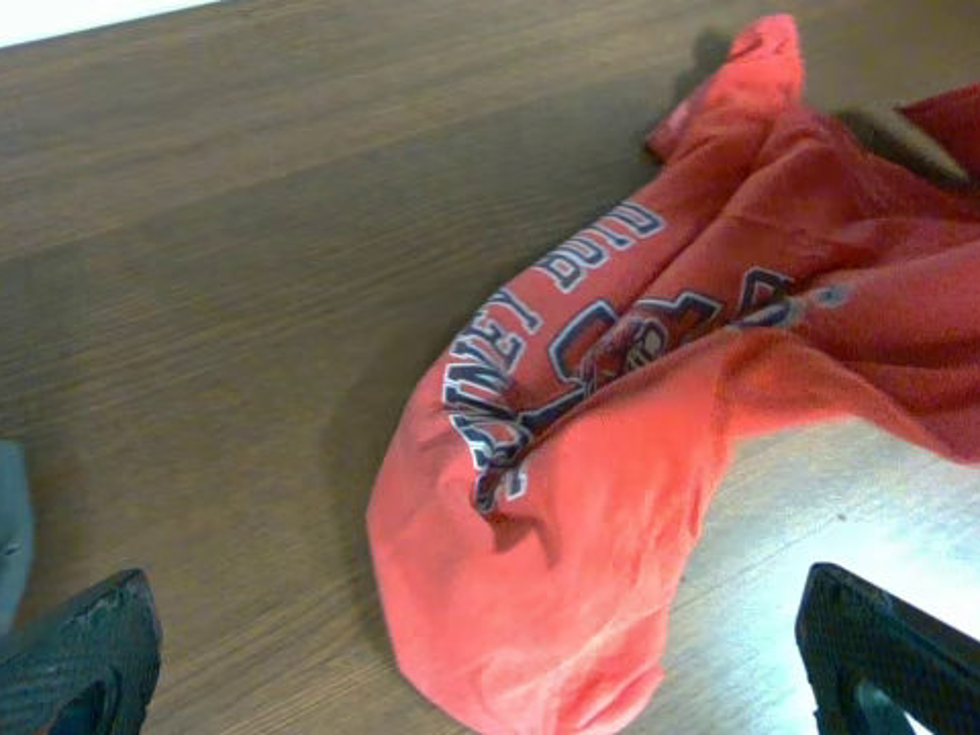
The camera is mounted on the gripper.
### Is the T-shirt near (x=584, y=533) still farther away than 25 centimetres along the line the tool tip is pointing?
No

### Is the T-shirt near (x=584, y=533) leftward or rightward of the gripper?
Right

